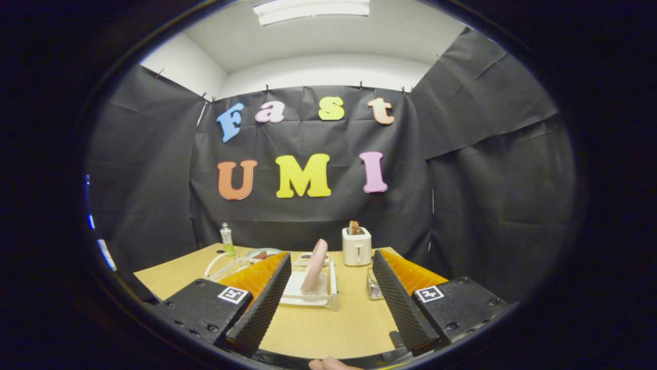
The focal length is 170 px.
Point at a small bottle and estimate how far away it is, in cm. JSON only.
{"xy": [226, 240], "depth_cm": 68.4}
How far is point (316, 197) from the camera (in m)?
1.04
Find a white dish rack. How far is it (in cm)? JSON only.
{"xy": [314, 296], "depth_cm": 31.9}
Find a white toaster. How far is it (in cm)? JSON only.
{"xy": [356, 246], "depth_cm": 65.9}
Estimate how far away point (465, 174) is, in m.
0.70
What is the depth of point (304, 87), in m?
1.12
